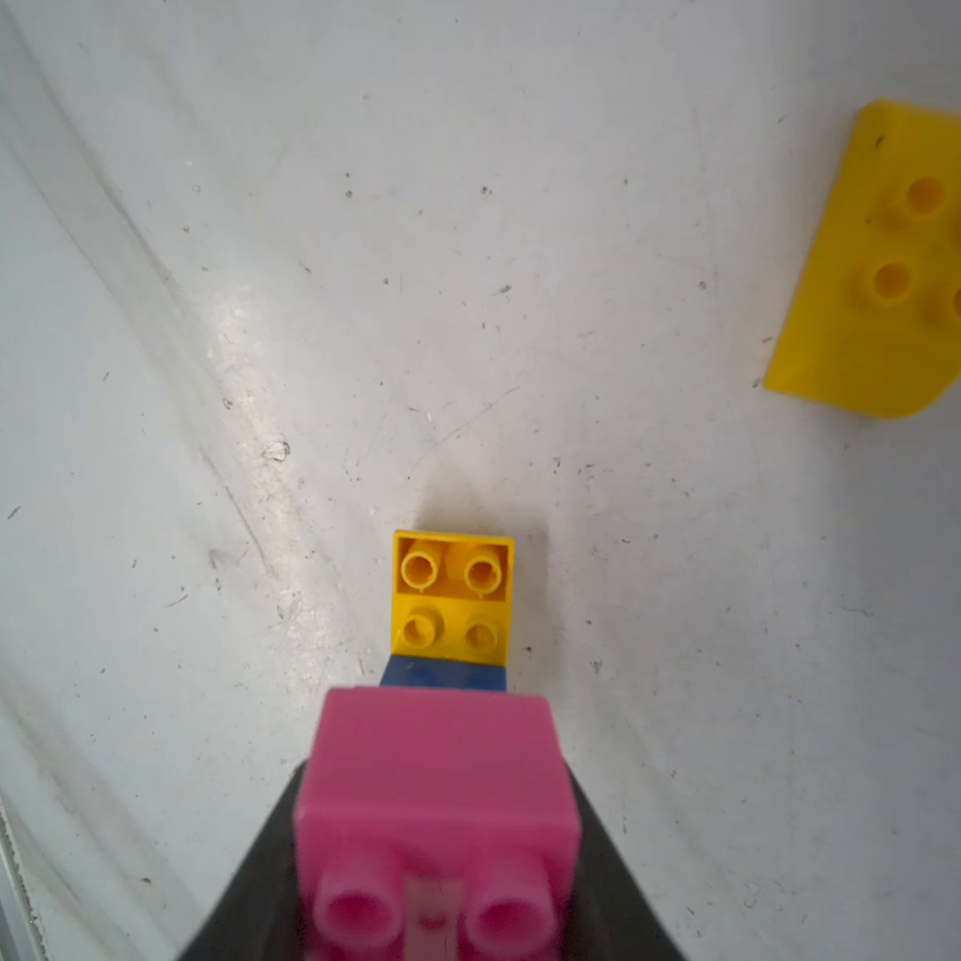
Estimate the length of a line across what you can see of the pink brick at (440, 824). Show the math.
Real span ≈ 3.2 cm
Endpoints: (295, 824), (579, 824)
Span in pixels = 579 - 295 = 284 px
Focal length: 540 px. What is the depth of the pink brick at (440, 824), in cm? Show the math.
Depth = focal length * real span / span in pixels = 540 * 3.2 / 284 = 6.1 cm
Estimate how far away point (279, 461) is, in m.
0.160
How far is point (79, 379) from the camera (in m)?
0.164
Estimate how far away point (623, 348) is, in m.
0.143
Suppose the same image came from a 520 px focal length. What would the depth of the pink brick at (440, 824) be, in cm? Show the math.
Depth = focal length * real span / span in pixels = 520 * 3.2 / 284 = 5.9 cm
